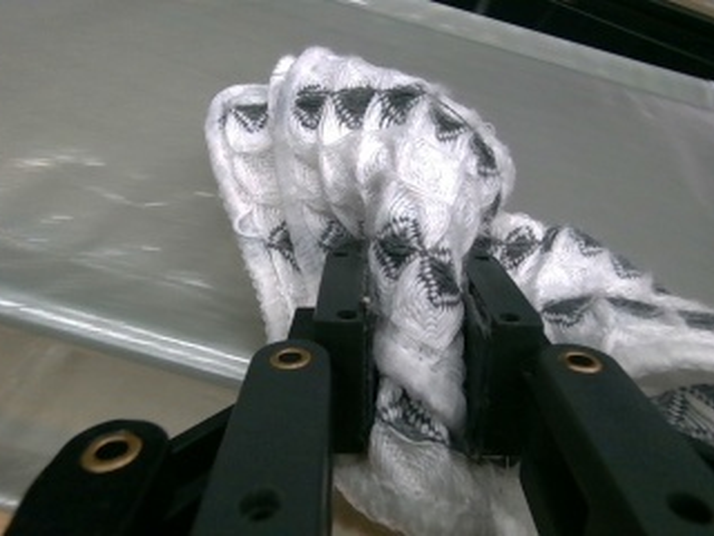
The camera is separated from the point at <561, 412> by 6 cm.
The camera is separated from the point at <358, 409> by 8 cm.
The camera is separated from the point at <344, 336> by 8 cm.
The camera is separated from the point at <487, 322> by 8 cm.
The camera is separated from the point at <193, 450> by 7 cm.
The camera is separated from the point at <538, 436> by 7 cm.
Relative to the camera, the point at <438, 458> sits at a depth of 8 cm.
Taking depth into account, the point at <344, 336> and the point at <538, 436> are 3 cm apart.
